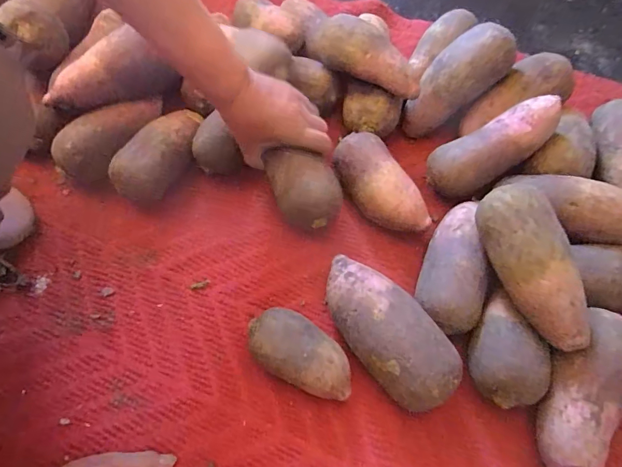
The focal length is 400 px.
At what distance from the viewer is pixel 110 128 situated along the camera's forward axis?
1.611 feet

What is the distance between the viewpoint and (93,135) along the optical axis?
48.2 cm

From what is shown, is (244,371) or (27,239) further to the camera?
(27,239)

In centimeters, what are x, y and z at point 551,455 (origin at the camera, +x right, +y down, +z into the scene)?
(21.4, 19.7, 35.9)

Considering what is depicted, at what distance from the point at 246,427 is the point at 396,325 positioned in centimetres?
18.6

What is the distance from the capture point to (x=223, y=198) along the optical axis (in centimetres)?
51.0

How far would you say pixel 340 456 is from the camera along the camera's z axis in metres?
0.398

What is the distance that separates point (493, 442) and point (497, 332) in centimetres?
11.2

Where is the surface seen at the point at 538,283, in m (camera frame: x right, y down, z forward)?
(0.207, 0.045, 0.366)

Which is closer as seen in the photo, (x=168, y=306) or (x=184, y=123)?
(x=168, y=306)

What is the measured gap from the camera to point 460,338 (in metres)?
0.427

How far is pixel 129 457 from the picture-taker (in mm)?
380

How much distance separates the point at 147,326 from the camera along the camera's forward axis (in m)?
0.450

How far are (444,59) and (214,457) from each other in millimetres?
523

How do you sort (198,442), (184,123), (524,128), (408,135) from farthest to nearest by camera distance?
(408,135)
(184,123)
(524,128)
(198,442)

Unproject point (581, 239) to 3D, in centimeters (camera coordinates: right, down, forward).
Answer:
(29.1, 0.7, 43.4)

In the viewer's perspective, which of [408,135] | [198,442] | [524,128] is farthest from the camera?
[408,135]

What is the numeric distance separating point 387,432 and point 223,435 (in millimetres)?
166

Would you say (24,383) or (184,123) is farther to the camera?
(184,123)

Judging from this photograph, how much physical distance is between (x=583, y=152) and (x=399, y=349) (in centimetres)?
31.9

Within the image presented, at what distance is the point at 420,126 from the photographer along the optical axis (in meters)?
0.565

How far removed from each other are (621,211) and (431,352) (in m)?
0.246

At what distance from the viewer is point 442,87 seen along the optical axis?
0.505 meters
